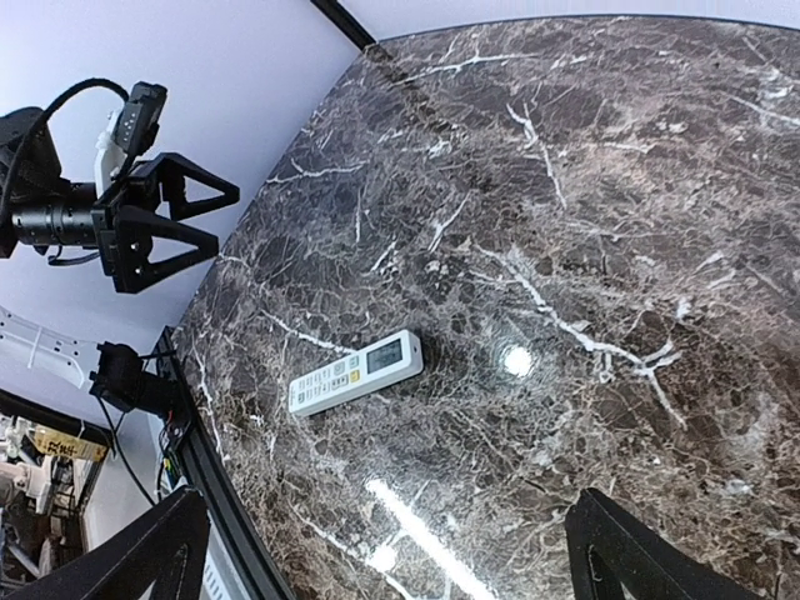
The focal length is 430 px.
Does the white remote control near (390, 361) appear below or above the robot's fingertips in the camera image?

above

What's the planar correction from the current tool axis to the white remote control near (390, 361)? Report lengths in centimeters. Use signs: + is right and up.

[0.1, -11.1]

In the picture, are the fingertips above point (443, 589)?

yes

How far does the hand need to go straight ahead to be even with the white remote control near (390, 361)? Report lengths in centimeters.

23.6

